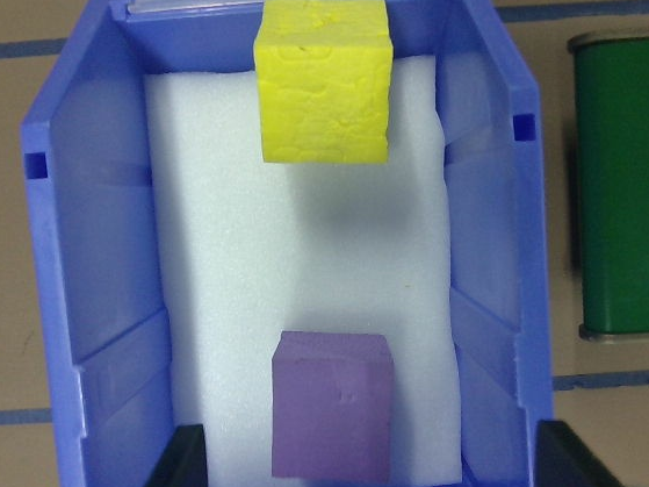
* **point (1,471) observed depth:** 35 cm
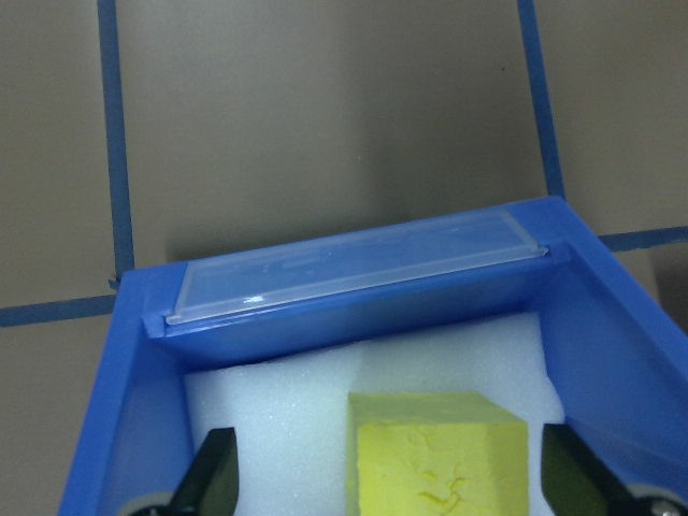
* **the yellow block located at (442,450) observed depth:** 17 cm
